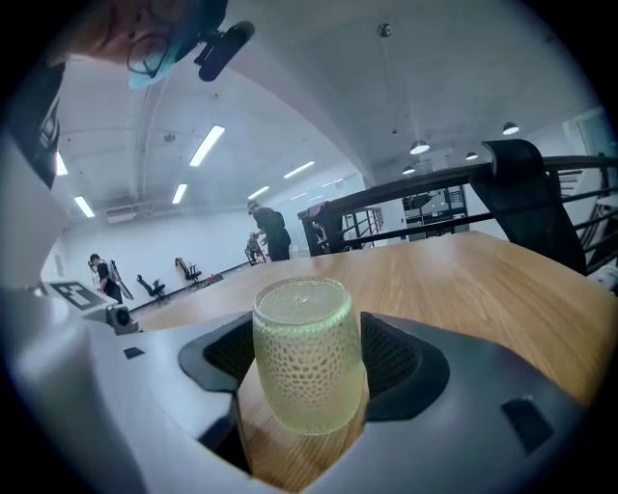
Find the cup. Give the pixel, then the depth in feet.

(x=303, y=355), 0.2 ft

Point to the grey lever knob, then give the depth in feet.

There isn't a grey lever knob in this view.

